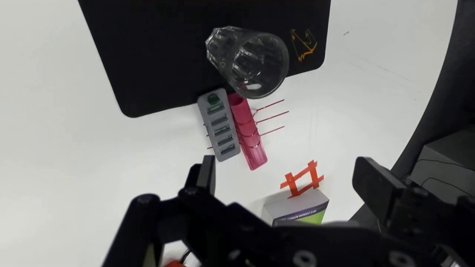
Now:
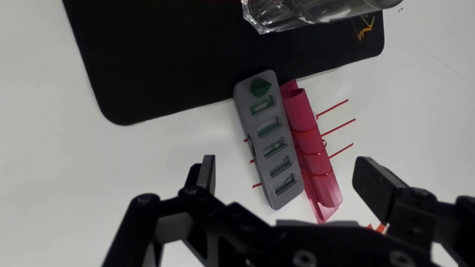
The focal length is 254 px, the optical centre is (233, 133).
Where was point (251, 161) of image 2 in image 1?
[206, 135]
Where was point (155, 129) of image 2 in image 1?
[150, 119]
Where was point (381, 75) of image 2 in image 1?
[317, 82]
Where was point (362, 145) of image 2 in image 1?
[292, 127]
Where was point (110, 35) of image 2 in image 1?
[126, 73]
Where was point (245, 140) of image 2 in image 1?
[204, 124]
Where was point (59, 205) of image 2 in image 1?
[103, 152]
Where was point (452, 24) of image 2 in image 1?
[402, 37]
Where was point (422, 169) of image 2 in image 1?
[344, 143]
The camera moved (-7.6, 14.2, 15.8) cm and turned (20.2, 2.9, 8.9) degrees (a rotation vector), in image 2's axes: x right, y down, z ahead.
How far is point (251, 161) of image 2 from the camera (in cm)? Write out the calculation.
Match in image 1: (206, 135)
Lens distortion: small
Corrected for the turn = (206, 135) rotated by (-20.2, -2.9, -8.9) degrees = (198, 234)
Shift in y = 234 − 161 = 73 px
Pixels from centre = 234 − 133 = 101 px
Depth = (focal length × move down − pixels from centre × move ahead) ÷ shift = (254 × 14.2 − 101 × 15.8) ÷ 73 = (3606.8 − 1595.8) ÷ 73 = 2011 ÷ 73 = 27.5 cm
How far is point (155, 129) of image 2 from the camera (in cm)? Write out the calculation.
Match in image 1: (150, 119)
Lens distortion: small
Corrected for the turn = (150, 119) rotated by (-20.2, -2.9, -8.9) degrees = (137, 227)
Shift in y = 227 − 129 = 98 px
Pixels from centre = 227 − 133 = 94 px
Depth = (focal length × move down − pixels from centre × move ahead) ÷ shift = (254 × 14.2 − 94 × 15.8) ÷ 98 = (3606.8 − 1485.2) ÷ 98 = 2121.6 ÷ 98 = 21.6 cm
